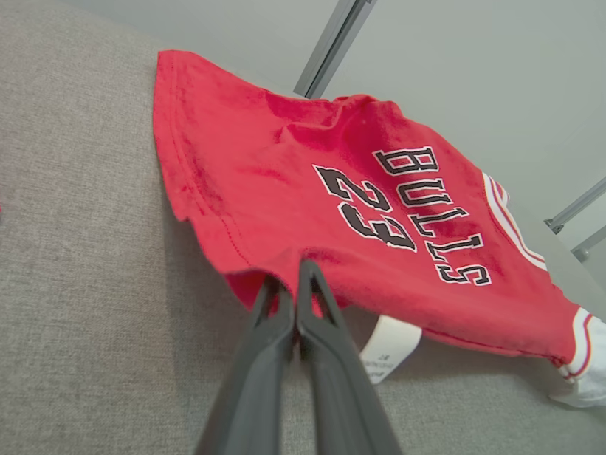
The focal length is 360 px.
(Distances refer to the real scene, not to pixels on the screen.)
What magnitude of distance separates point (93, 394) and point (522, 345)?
260 mm

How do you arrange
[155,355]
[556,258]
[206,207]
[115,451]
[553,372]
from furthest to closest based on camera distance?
[556,258], [553,372], [206,207], [155,355], [115,451]

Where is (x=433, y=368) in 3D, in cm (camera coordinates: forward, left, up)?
(24.6, -9.1, -9.8)

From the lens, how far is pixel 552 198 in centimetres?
117.0

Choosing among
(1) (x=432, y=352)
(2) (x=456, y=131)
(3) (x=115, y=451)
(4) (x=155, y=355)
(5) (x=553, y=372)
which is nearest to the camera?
(3) (x=115, y=451)

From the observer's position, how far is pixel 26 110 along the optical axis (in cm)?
21.9

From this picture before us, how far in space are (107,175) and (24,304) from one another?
3.55 inches

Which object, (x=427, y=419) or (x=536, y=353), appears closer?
(x=427, y=419)

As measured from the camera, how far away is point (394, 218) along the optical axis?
13.42 inches

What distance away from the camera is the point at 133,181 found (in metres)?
0.22

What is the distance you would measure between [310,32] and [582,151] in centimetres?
88.4

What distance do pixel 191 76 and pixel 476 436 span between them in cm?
36.1

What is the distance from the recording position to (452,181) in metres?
0.38

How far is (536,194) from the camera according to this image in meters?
1.15

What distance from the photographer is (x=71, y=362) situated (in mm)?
146

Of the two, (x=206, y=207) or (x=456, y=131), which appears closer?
(x=206, y=207)

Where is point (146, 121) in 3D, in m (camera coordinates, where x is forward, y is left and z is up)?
(0.267, 0.114, 0.077)

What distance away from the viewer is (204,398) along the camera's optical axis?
163mm

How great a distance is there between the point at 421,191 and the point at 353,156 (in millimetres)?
77

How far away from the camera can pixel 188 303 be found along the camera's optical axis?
18.7 cm

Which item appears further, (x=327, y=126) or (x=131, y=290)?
(x=327, y=126)

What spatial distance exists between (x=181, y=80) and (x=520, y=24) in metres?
0.79

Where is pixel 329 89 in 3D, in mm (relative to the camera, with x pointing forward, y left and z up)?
(815, -59, 304)
